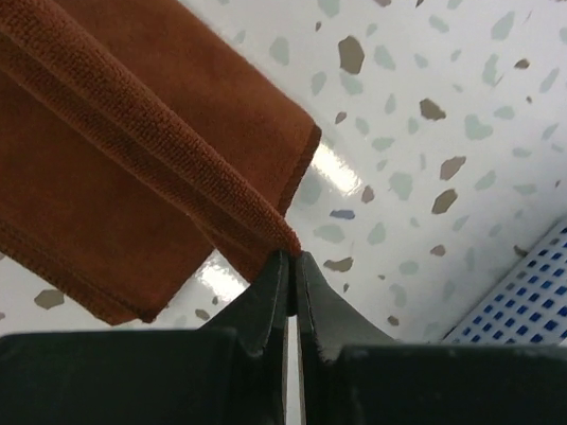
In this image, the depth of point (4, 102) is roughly 8.4 in.
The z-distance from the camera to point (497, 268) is 11.6 in.
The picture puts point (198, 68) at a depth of 8.5 in.
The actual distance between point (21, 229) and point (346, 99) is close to 7.7 in.
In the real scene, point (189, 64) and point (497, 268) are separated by 9.7 in, point to point.
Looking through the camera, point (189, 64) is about 8.5 in away.
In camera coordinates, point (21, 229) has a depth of 8.9 in.
